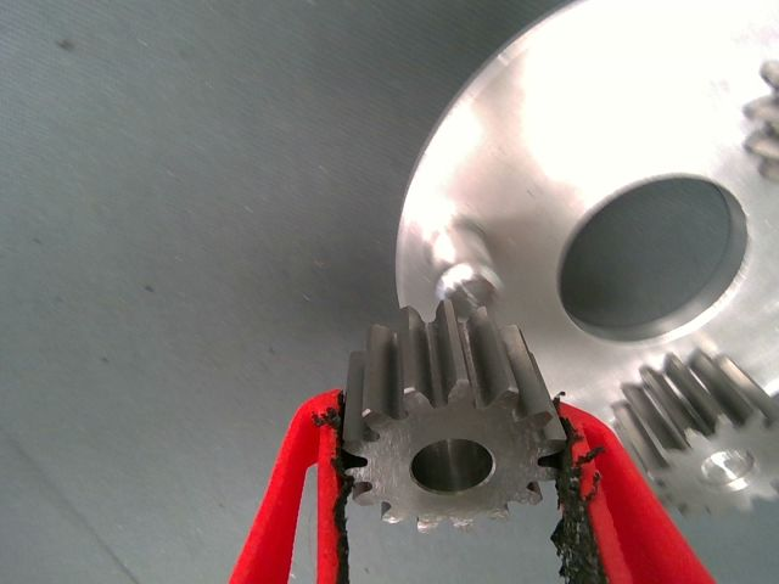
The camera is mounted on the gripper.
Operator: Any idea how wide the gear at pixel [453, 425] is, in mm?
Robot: Around 35 mm, I'd say.
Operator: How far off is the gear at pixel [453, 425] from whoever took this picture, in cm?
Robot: 7.9 cm or so.
